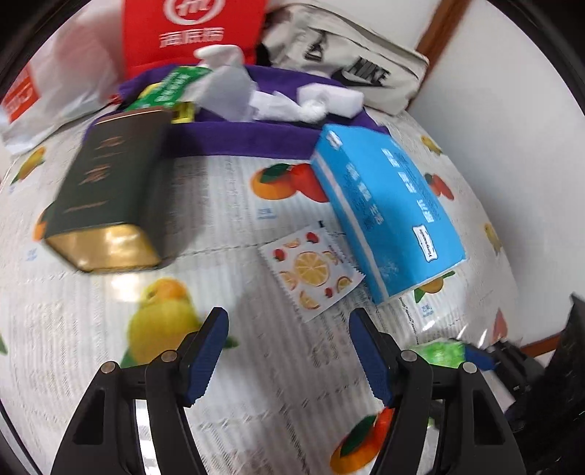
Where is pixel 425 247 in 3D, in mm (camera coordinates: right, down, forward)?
(95, -4, 135)

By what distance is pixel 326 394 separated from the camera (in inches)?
5.11

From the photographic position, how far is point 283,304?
15.4 centimetres

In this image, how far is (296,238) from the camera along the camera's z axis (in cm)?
18.0

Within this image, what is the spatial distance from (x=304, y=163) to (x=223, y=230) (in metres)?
0.12

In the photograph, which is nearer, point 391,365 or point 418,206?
point 391,365

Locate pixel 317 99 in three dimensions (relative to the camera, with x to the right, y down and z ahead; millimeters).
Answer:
(39, -208, 249)

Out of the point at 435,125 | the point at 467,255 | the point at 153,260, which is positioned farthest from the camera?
the point at 435,125

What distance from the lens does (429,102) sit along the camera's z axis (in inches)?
18.18

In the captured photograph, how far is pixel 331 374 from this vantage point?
0.449 ft

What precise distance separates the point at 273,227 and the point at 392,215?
9.3 cm

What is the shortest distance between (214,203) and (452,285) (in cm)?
26.2

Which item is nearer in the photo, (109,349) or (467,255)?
(109,349)

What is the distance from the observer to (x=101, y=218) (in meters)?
0.08

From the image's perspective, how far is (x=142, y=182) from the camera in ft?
0.34

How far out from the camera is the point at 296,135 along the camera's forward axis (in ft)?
0.65

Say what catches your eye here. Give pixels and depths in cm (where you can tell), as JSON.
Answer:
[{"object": "small fruit-print sachet", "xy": [311, 272], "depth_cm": 16.9}, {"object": "red bag", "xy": [193, 33]}, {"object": "white sponge", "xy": [329, 97], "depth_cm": 24.0}, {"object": "purple fabric bin", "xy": [255, 139], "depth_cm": 19.4}, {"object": "blue tissue pack", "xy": [387, 208], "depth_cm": 14.3}, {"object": "green pack", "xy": [171, 87], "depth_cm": 16.9}]

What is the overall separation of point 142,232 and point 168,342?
7.2 centimetres
